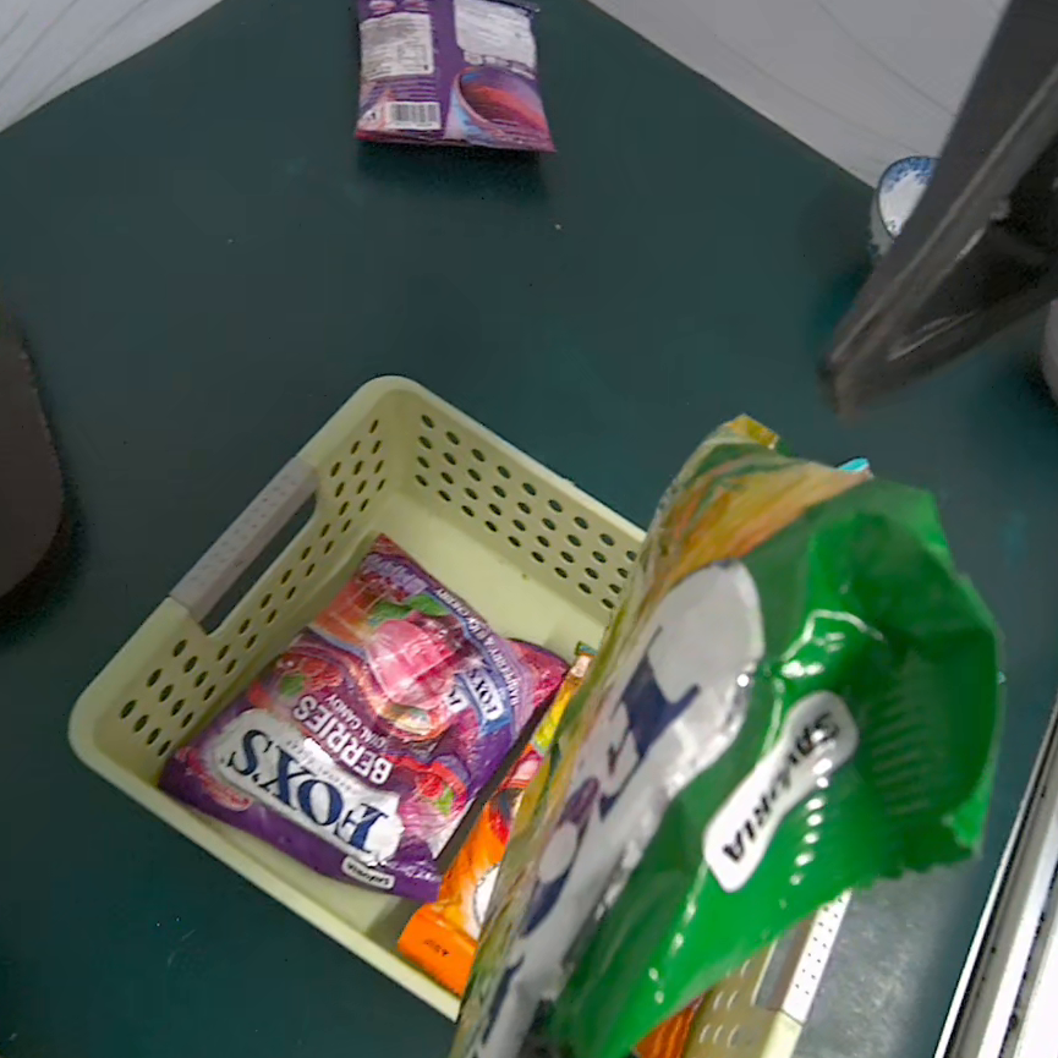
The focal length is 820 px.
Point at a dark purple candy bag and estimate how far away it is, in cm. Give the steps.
Location: (453, 60)
Endpoints: (360, 55), (537, 68)
Apparent size = sqrt((537 - 360)^2 + (68 - 55)^2) = 177 px
True size: about 12.1 cm
Distance from the camera = focal length * true size / apparent size = 820 * 12.1 / 177 = 56.1 cm
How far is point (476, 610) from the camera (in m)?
0.425
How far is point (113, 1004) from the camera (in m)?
0.339
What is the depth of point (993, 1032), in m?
0.410
